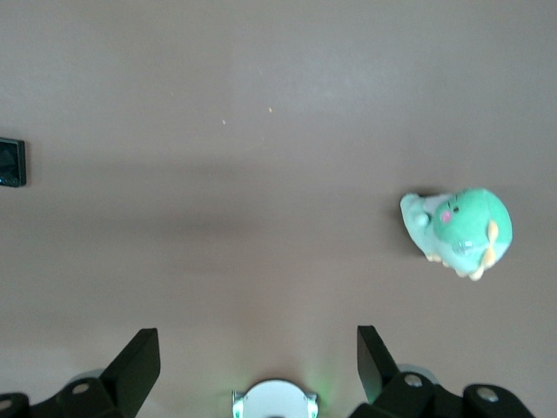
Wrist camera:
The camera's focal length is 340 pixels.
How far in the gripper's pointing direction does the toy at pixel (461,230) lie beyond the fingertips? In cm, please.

30.3cm

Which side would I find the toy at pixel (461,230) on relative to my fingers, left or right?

Right

